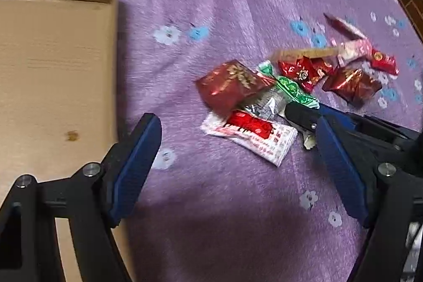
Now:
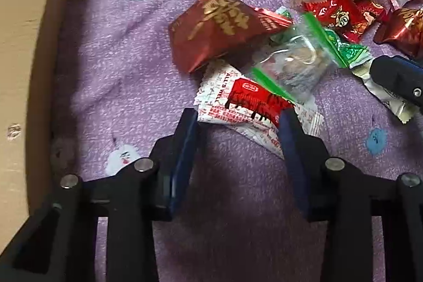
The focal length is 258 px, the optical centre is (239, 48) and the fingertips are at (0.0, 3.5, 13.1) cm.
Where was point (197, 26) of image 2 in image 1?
[226, 82]
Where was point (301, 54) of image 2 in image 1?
[275, 98]
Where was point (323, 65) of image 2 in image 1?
[285, 104]
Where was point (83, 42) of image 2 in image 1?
[127, 73]
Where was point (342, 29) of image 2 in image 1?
[302, 81]
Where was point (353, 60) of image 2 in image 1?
[306, 104]
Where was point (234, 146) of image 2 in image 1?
[230, 150]
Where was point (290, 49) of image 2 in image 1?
[269, 92]
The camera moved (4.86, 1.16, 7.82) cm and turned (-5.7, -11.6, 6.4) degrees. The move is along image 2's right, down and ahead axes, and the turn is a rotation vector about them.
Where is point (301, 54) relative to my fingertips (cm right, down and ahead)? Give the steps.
Same point in image 1: (275, 98)
Lens distortion: small
Without the rotation = (275, 98) rotated by (5.7, 11.6, -6.4) degrees = (334, 66)
Disparity in x = 334 − 301 = 33 px
Pixels from centre = 334 − 239 = 95 px
Depth = (focal length × move right − pixels from centre × move ahead) / disparity = (258 × 4.86 − 95 × 7.82) / 33 = (1253.88 − 742.9) / 33 = 510.98 / 33 = 15.5 cm
Right of the camera = (x − centre x) × depth / focal length = (301 − 239) × 15.5 / 258 = 3.7 cm
Down from the camera = (y − centre y) × depth / focal length = (54 − 48) × 15.5 / 258 = 0.4 cm
From the fingertips = (right, down, depth) − fingertips = (3.7, 0.4, 15.5) − (0.0, 3.5, 13.1) = (3.7, -3.1, 2.4) cm
If I closed now, would that point be between the fingertips? no
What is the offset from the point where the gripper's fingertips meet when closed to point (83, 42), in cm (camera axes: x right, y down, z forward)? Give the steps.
Same point in image 1: (127, 73)
Lens distortion: too large to triangulate
Depth ≈ 14.1 cm
Right of the camera ≈ -9.9 cm
Down from the camera ≈ -0.3 cm
From the fingertips = (right, down, depth) − fingertips = (-9.9, -0.3, 14.1) − (0.0, 3.5, 13.1) = (-9.9, -3.8, 1.0) cm
If I closed now, would that point be between the fingertips? no
